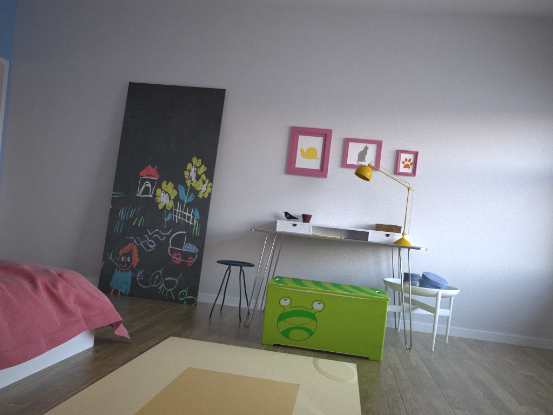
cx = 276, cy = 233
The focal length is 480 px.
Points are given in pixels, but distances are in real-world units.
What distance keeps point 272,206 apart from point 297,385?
89.3 inches

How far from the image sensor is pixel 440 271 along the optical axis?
13.9ft

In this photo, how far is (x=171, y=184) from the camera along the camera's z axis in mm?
4453

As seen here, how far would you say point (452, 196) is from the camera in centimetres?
423

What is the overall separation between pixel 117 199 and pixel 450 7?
133 inches

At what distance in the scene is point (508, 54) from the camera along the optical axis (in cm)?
416

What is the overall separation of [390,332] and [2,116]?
14.0 feet

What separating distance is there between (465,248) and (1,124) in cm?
460

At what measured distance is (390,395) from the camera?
245 cm

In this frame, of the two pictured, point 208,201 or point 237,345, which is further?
point 208,201

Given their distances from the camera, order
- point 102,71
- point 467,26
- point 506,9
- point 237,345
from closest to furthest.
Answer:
point 237,345 → point 506,9 → point 467,26 → point 102,71

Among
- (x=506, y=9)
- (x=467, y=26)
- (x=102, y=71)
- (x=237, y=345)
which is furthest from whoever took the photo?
(x=102, y=71)

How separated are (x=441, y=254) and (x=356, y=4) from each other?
7.59 feet

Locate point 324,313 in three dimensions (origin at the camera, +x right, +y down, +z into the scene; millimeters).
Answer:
(317, 520, 3134)

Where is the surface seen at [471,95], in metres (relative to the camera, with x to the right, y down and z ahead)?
(1.71, -1.22, 4.20)

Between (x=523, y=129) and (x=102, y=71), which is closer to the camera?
(x=523, y=129)

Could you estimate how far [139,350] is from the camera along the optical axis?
2.75m

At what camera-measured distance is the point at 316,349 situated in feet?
10.3

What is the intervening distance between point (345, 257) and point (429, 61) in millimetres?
1897

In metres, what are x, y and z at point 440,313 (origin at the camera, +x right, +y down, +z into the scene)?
(1.33, 0.64, 3.87)

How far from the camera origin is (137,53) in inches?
182

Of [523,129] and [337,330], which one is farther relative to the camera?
[523,129]

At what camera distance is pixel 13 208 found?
4.81 metres
